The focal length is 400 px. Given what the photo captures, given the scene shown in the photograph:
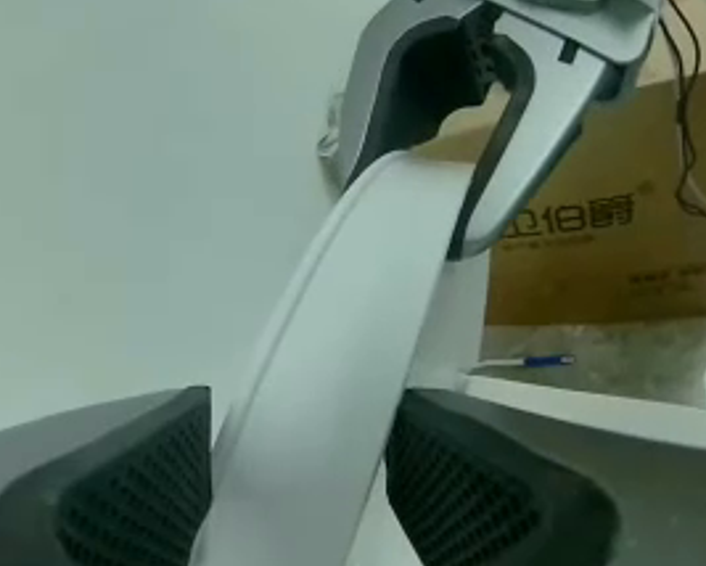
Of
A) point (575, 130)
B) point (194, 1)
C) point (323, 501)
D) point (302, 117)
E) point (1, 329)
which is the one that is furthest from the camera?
point (302, 117)

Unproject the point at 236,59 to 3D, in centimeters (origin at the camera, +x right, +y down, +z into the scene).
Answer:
(-19.8, -38.4, 59.9)

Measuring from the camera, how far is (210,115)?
1.835 feet

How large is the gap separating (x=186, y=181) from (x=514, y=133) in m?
0.499

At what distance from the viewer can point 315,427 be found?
9.6 centimetres

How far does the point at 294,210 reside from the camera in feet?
2.389

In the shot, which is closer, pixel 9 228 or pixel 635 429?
pixel 9 228

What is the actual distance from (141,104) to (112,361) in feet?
1.127

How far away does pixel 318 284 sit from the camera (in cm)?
10.8

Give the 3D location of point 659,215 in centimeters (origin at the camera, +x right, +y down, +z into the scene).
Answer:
(55.1, -9.6, 63.5)

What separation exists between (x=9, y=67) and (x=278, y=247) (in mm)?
493

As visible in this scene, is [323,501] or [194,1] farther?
[194,1]

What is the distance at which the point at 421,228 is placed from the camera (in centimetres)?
11.6

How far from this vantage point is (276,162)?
2.252ft

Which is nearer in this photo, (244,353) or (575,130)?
(575,130)

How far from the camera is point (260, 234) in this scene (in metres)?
0.655

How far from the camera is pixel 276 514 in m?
0.093

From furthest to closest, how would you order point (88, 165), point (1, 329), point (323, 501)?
point (88, 165), point (1, 329), point (323, 501)

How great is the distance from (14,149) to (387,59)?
424mm

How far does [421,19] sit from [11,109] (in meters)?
0.448

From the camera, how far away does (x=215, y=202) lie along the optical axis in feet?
1.885

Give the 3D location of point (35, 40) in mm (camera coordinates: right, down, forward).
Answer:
(-375, -274, 327)

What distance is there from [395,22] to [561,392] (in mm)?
529
